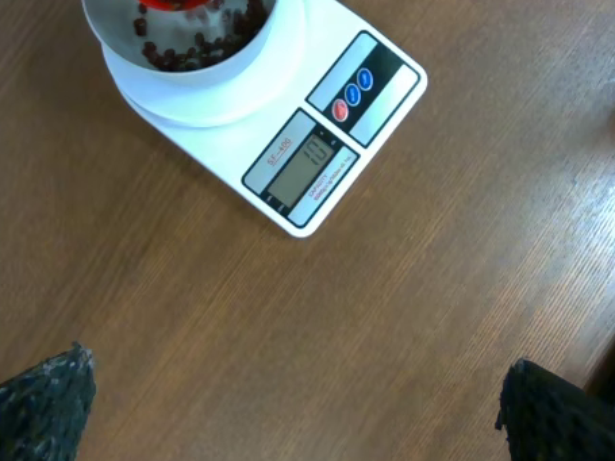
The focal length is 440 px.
The end-effector-frame vertical offset from the gripper line to the round red button comes out to 1 cm up.
The Euclidean distance from the gripper fingertips to the display is 23 cm.
The approach-axis offset between the TCP and the scale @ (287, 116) is 24 cm.
The axial distance from the jaws to the round red button is 25 cm.
With respect to the fingers, the round red button is located on the right.
To line up with the scale, the gripper must shift left.
